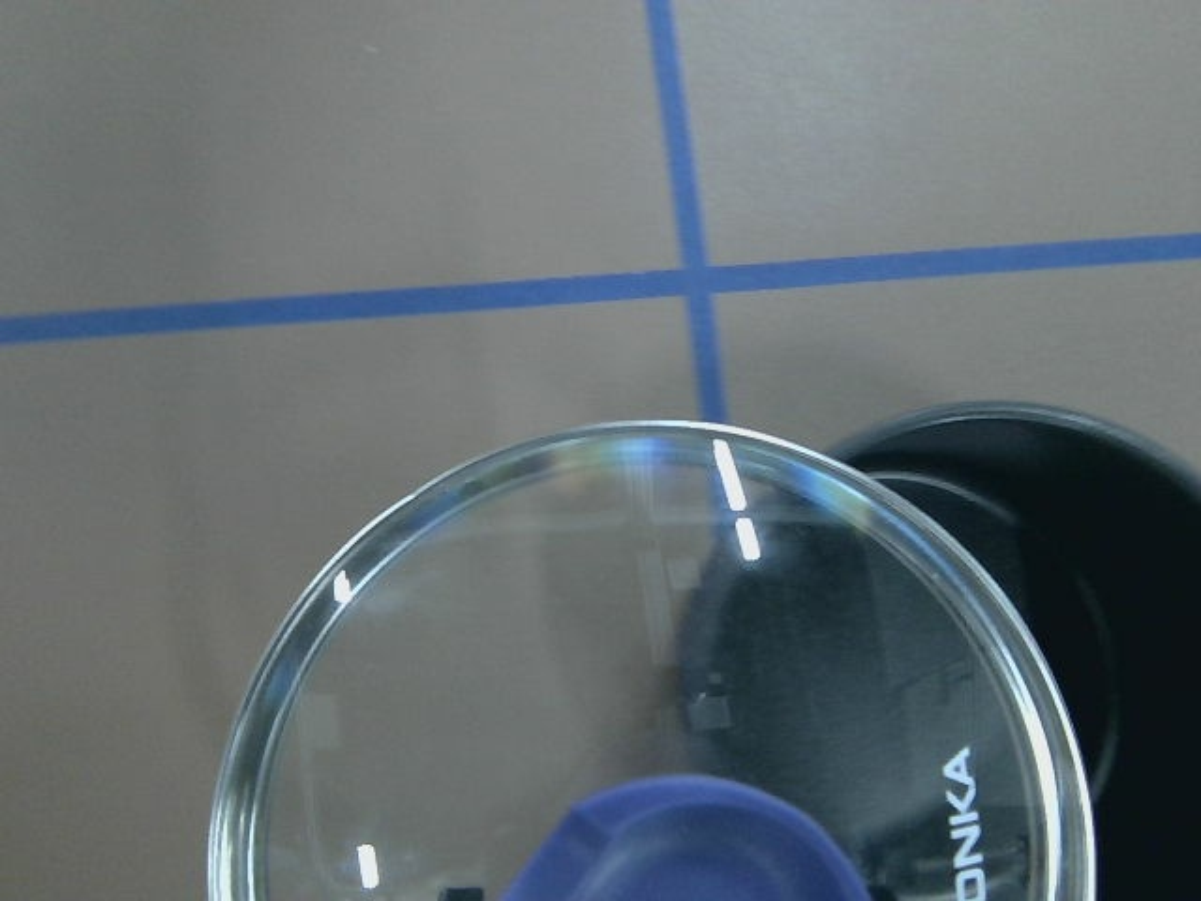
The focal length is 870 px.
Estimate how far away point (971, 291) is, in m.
0.34
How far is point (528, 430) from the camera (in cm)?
33.3
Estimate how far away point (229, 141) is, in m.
0.34
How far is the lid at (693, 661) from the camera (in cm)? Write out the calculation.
Actual size ≈ 17.9 cm
Edges: (263, 661), (1042, 661)
Size in the image = 1042 - 263 = 779 px
Distance = focal length × actual size / size in the image = 870 × 17.9 / 779 = 20.0 cm
